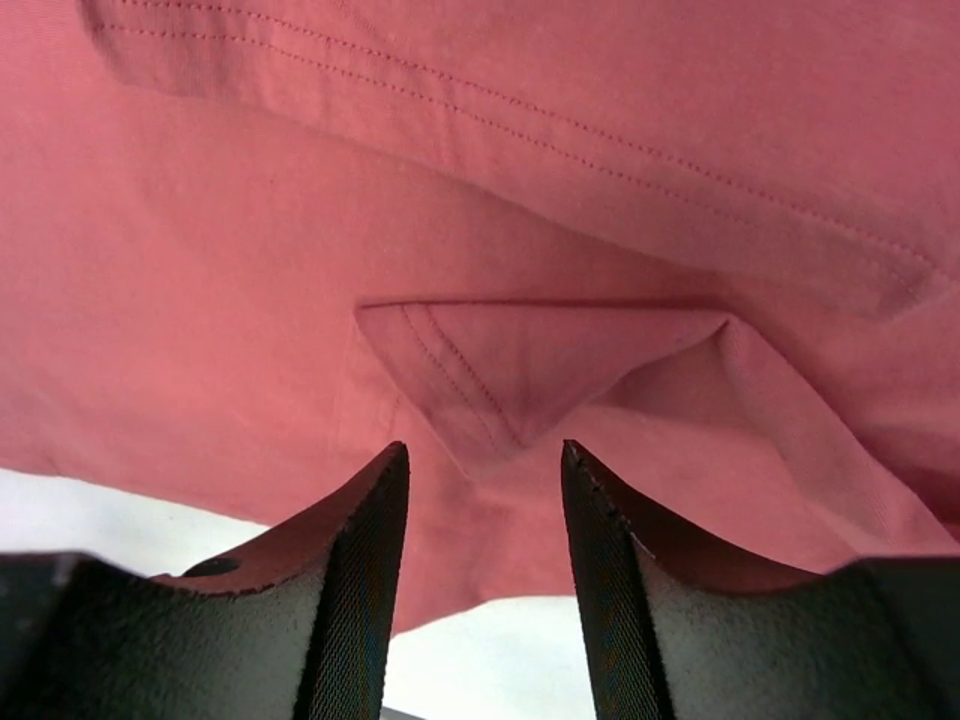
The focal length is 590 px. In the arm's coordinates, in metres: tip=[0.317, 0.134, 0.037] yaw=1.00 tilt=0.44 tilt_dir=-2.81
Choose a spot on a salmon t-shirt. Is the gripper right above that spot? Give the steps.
Salmon t-shirt: pixel (311, 233)
Going straight down, the gripper lands at: (515, 388)
Offset right in the picture ~ -0.062 m
Offset up in the picture ~ 0.037 m
Picture right, in the arm's axes = (cos(yaw), sin(yaw)) = (cos(1.00), sin(1.00)) = (0.540, 0.841)
Picture up, in the arm's axes = (-sin(yaw), cos(yaw)) = (-0.841, 0.540)
Move = offset right * picture right + offset up * picture up = -0.062 * (0.540, 0.841) + 0.037 * (-0.841, 0.540) = (-0.065, -0.032) m
New position = tip + move = (0.317, 0.134) + (-0.065, -0.032) = (0.252, 0.102) m
Length of the move = sqrt((-0.065)**2 + (-0.032)**2) = 0.072 m
Lined up (within 0.02 m)? 0.072 >= 0.02, so no
